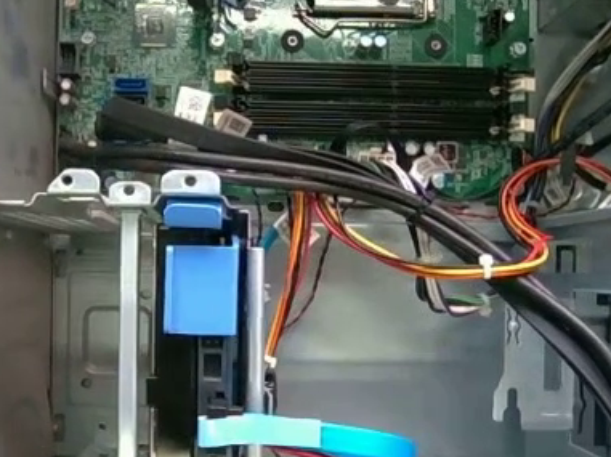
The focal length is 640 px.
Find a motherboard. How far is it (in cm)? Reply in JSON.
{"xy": [352, 16], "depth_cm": 32.6}
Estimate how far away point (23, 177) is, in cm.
27.7
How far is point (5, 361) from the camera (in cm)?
25.8
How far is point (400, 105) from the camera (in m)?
0.323
